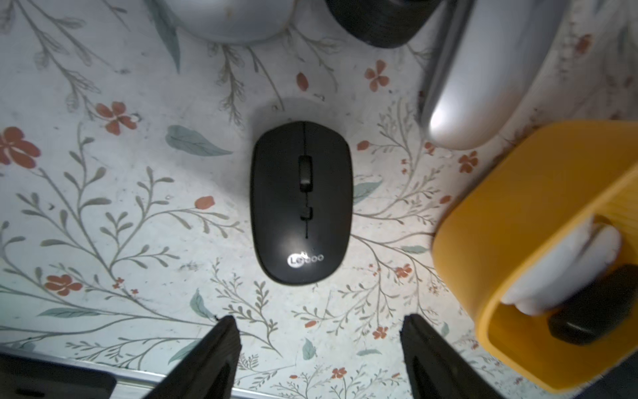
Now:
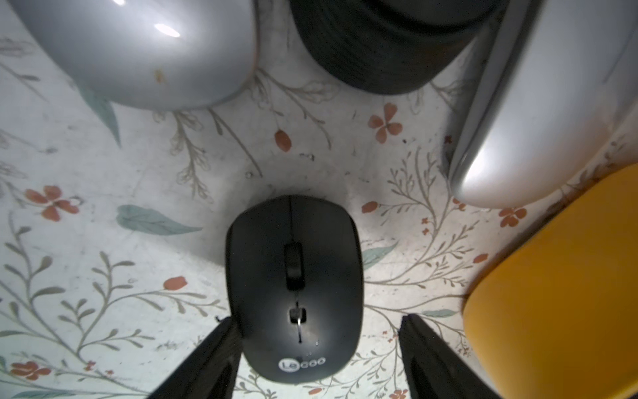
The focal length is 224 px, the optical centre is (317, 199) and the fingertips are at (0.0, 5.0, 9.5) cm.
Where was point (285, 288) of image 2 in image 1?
[298, 190]
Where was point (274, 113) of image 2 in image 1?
[298, 58]
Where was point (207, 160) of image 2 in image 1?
[244, 92]
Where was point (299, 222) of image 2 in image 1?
[311, 141]
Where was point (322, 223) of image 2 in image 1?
[327, 145]
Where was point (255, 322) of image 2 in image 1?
[271, 220]
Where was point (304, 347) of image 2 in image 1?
[309, 243]
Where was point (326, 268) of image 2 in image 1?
[328, 181]
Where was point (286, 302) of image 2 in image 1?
[298, 201]
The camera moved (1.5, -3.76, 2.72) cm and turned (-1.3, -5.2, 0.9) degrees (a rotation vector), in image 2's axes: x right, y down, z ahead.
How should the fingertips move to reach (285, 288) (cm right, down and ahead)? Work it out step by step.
In image 1: (298, 190)
Lens distortion: small
With the camera's turn undone = (298, 190) rotated by (1.3, 5.2, -0.9) degrees = (318, 185)
Disparity in y = 185 − 288 = -103 px
Pixels from centre = 185 − 199 = -14 px
Depth = (focal length × move down − pixels from centre × move ahead) ÷ disparity = (224 × (-3.76) − (-14) × 2.72) ÷ (-103) = (-842.24 − (-38.08)) ÷ (-103) = -804.16 ÷ (-103) = 7.8 cm
Right of the camera ≈ -1.1 cm
Down from the camera ≈ 2.9 cm
Offset = (right, down, depth) − fingertips = (-1.1, 2.9, 7.8) − (0.0, 5.0, 9.5) = (-1.1, -2.1, -1.7) cm
Between the fingers? no
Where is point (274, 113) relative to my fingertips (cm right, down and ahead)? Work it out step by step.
In image 1: (298, 58)
Lens distortion: small, but non-square pixels can throw off triangulation
Depth by eye ≈ 8.2 cm
Right of the camera ≈ -1.6 cm
Down from the camera ≈ -3.0 cm
Offset = (right, down, depth) − fingertips = (-1.6, -3.0, 8.2) − (0.0, 5.0, 9.5) = (-1.6, -8.0, -1.3) cm
Between the fingers? no
